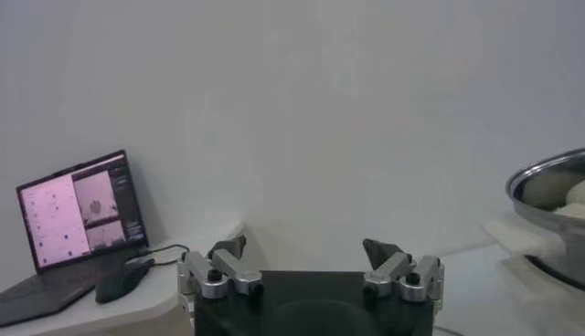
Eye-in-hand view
Q: Can you tell how far the laptop @ (x=78, y=214) is from the camera (cm)?
A: About 78 cm.
Q: Pixel (x=542, y=271) or pixel (x=106, y=70): which one is nearer the camera?
A: Pixel (x=542, y=271).
Q: distance camera pixel (x=471, y=106)
Use cm.
A: About 62 cm.
Q: Tell me the distance from the camera to pixel (x=516, y=305). Use cm.
A: About 47 cm.
